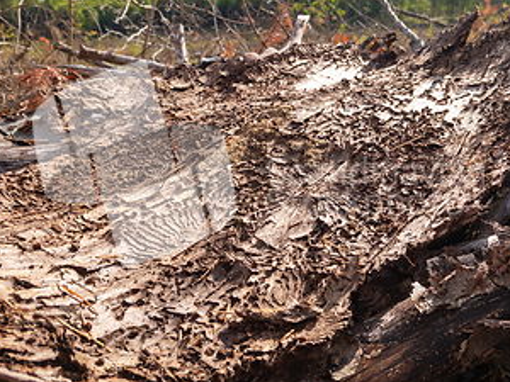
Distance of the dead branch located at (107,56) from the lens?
Around 118.6 centimetres.
